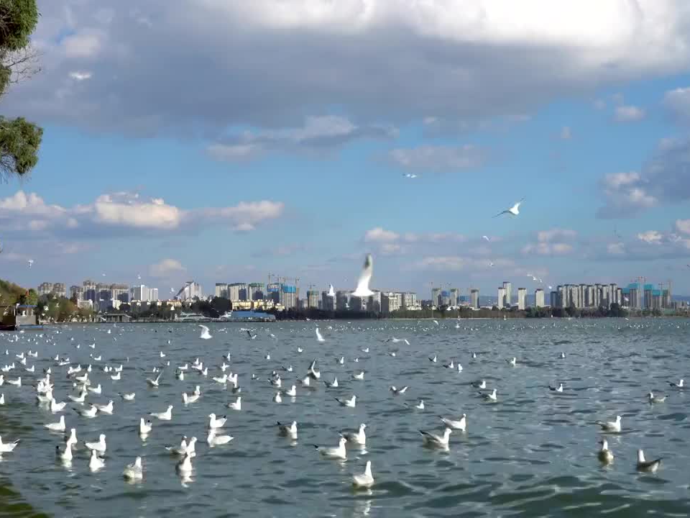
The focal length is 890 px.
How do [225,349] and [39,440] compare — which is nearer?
[39,440]

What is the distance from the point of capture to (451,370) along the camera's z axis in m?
47.1

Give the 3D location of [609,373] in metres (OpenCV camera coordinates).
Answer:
(13.40, 5.80, 44.42)

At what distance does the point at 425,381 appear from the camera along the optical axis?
1593 inches

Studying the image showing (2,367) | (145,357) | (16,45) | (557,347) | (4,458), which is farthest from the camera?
(557,347)

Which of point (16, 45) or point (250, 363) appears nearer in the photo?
point (16, 45)

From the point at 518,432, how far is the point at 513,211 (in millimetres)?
23179

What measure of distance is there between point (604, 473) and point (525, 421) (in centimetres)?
803

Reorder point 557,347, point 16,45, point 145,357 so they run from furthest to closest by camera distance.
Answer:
point 557,347
point 145,357
point 16,45

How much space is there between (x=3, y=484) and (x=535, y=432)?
13.4 m

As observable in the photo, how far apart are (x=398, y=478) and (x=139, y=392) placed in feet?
66.2

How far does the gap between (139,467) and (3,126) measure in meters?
14.8

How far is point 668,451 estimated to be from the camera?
67.1 ft

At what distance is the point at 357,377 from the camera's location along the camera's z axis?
41443mm

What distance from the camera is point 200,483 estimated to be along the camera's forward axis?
17.3m

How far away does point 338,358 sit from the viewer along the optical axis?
57646mm

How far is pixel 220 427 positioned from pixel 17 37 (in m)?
12.2

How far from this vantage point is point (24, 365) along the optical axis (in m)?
50.1

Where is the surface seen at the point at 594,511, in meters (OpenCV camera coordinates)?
(4.24, 4.28, 14.90)

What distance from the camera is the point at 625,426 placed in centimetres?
2438

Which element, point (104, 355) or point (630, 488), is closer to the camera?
point (630, 488)

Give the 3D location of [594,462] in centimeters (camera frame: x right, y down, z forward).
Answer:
(538, 439, 1891)

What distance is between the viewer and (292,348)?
78216 mm
